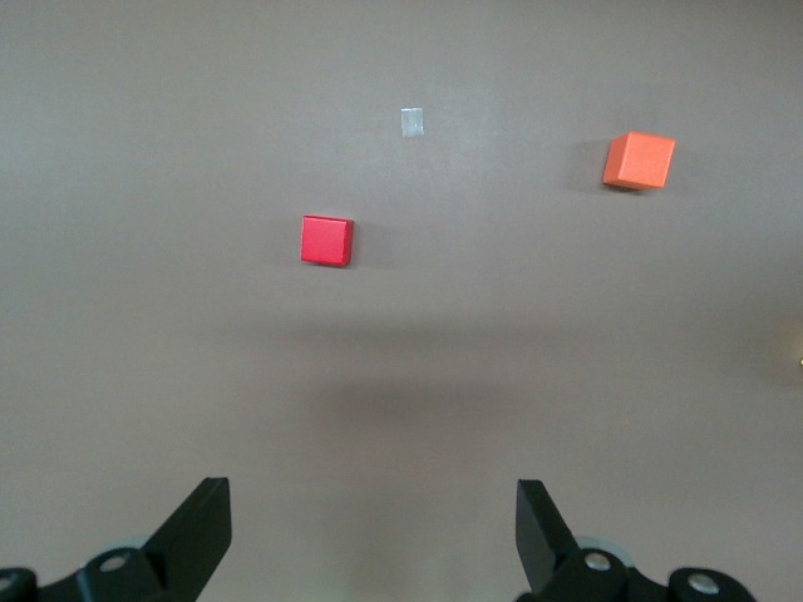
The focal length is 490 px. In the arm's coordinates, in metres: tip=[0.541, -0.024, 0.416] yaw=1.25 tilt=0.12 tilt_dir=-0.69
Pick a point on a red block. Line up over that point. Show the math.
Red block: pixel (328, 237)
Where the gripper would land: (412, 287)
Offset right in the image ≈ -0.087 m
Offset up in the image ≈ 0.064 m
Image right, in the arm's axes = (cos(yaw), sin(yaw)) = (cos(1.25), sin(1.25)) = (0.315, 0.949)
Image up, in the arm's axes = (-sin(yaw), cos(yaw)) = (-0.949, 0.315)
Move = offset right * image right + offset up * image up = -0.087 * (0.315, 0.949) + 0.064 * (-0.949, 0.315) = (-0.088, -0.062) m
Goal = tip + move = (0.541, -0.024) + (-0.088, -0.062) = (0.453, -0.086) m
Distance to move = sqrt((-0.088)^2 + (-0.062)^2) = 0.108 m
Lined up before moving (within 0.02 m)? 0.108 >= 0.02, so no
